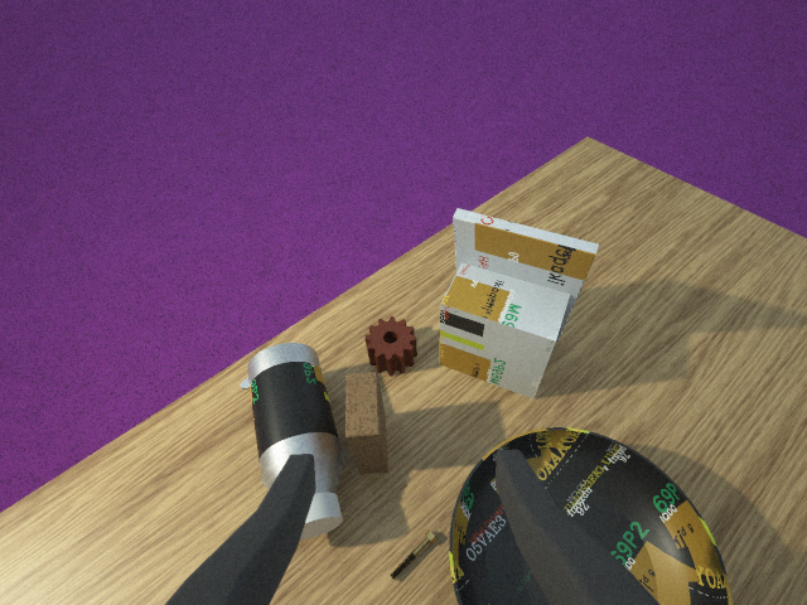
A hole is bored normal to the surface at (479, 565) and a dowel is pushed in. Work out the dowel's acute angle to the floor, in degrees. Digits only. 59
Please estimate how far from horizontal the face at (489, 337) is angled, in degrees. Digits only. 90
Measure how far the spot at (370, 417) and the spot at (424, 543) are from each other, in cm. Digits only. 8
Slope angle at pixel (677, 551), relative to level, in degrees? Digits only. 45
